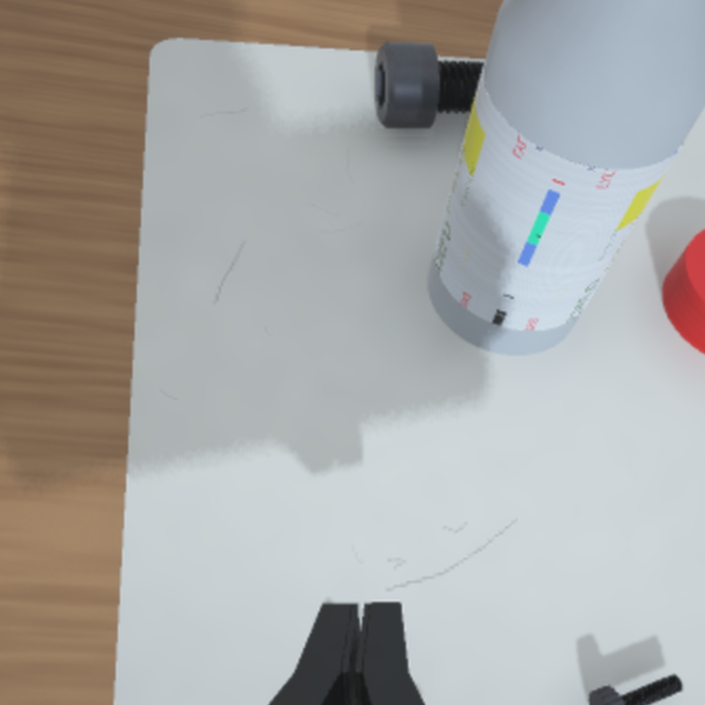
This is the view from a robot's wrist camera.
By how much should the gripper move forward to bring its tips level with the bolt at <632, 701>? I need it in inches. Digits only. 1.3
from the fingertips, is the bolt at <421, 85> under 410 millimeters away yes
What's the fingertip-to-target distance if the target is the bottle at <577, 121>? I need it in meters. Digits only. 0.126
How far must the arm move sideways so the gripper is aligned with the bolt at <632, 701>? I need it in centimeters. right by 6.7
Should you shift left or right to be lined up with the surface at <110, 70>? left
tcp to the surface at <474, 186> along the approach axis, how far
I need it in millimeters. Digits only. 87
